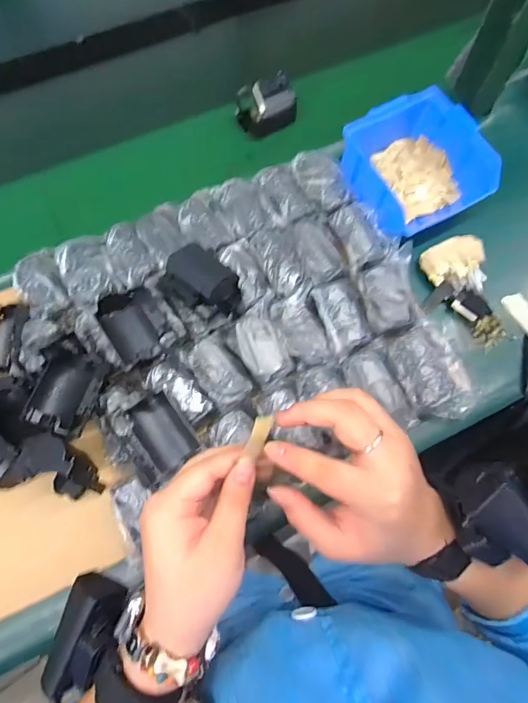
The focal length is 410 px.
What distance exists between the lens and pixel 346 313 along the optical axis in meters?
0.393

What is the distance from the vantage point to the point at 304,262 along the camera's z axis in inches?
16.06

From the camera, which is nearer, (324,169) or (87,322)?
(87,322)

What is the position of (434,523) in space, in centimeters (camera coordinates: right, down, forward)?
(11.2, 11.3, 27.1)

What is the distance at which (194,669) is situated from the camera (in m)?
0.237

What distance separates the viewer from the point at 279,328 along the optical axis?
1.278 ft

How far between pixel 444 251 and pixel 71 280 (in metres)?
0.389

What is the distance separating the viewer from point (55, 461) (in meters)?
0.322

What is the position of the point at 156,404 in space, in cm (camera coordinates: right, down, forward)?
(-9.4, 4.6, 36.0)

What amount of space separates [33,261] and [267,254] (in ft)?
0.757

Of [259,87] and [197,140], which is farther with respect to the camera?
[197,140]

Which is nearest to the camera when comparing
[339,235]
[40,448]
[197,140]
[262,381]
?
[40,448]

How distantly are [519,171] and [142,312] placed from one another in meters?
0.545

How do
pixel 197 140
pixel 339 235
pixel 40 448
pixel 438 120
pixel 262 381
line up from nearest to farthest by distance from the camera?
1. pixel 40 448
2. pixel 262 381
3. pixel 339 235
4. pixel 438 120
5. pixel 197 140

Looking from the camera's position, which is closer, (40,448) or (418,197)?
(40,448)

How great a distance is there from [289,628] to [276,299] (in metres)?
0.268

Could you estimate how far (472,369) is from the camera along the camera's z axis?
432 millimetres

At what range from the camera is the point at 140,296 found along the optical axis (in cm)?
38.9

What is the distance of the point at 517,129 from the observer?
0.559 m

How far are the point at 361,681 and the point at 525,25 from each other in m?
0.591

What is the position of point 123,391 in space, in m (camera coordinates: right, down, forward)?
(-0.127, 0.036, 0.371)

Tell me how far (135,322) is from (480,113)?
1.613 ft

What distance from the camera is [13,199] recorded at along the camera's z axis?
53.5cm
